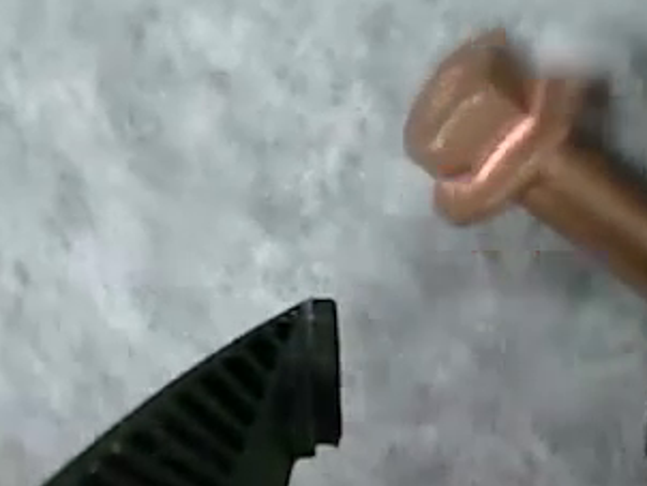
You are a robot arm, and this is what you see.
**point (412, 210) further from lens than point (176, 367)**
no

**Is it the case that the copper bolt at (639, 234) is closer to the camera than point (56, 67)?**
yes

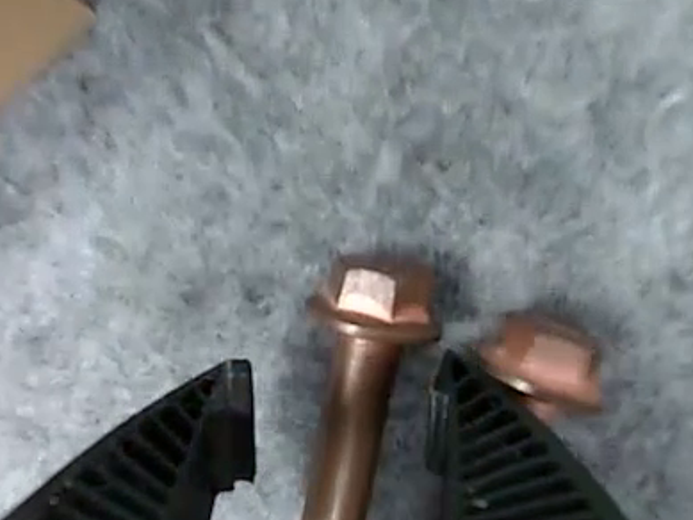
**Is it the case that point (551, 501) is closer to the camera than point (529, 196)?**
yes

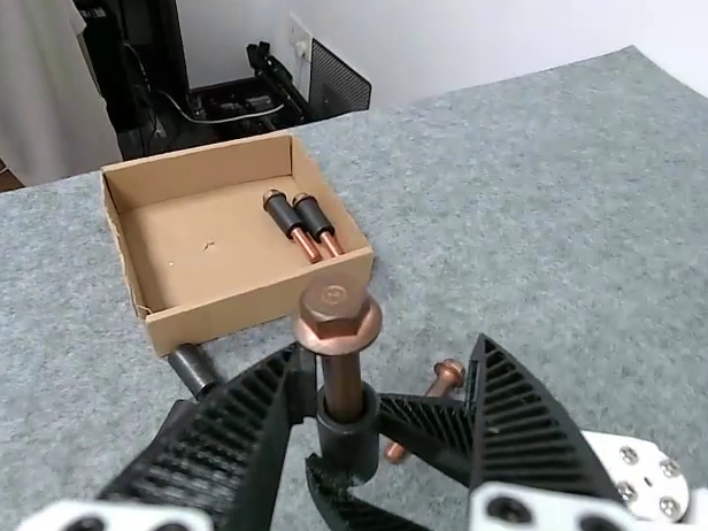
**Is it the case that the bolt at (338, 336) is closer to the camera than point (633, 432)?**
yes

